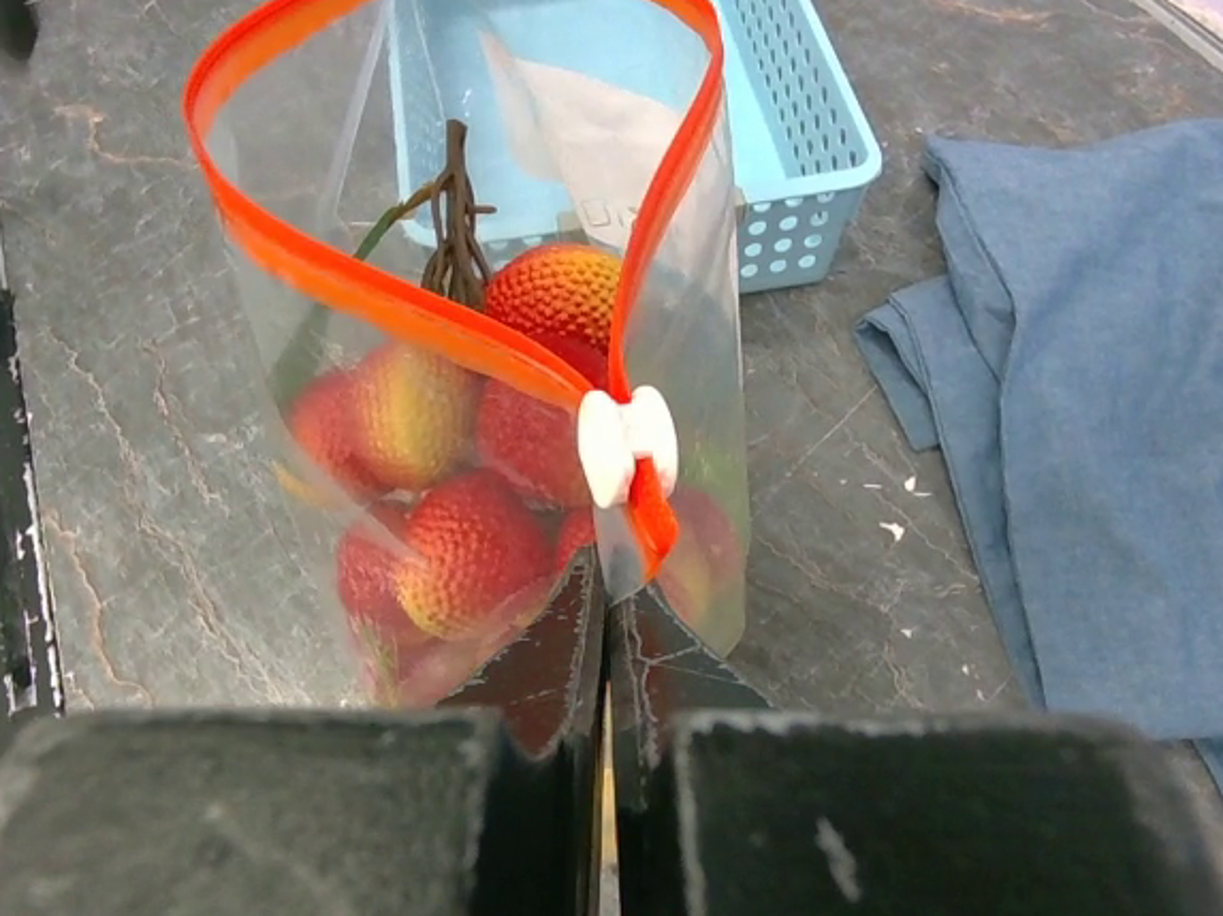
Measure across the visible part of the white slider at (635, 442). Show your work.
Real size ≈ 1.3 cm
Edges: (579, 454), (675, 434)
Size in the image = √((675 − 579)² + (454 − 434)²) = 98 px
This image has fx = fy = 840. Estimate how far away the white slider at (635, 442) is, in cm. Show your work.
Depth = focal length × real size / size in the image = 840 × 1.3 / 98 = 11.1 cm
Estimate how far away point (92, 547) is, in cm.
37.4
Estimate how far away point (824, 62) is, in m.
0.390
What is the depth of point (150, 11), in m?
0.564
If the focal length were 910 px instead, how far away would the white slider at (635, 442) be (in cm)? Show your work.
Depth = focal length × real size / size in the image = 910 × 1.3 / 98 = 12.1 cm
